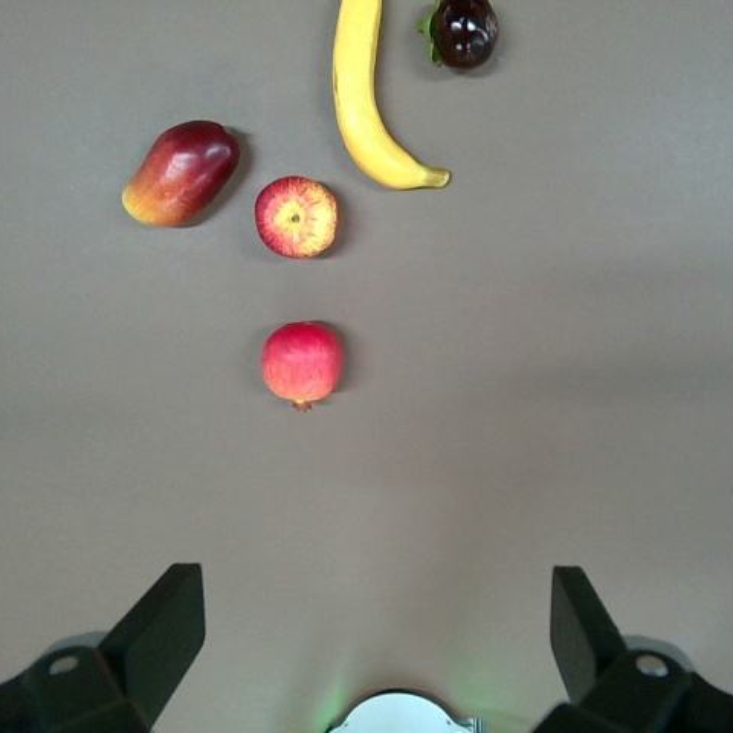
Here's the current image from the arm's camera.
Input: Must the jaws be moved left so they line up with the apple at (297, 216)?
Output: Yes.
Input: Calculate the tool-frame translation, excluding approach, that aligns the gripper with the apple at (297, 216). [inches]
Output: Left: 3.7 inches, up: 6.7 inches.
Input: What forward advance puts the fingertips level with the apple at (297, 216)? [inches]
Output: Approximately 14.8 inches.
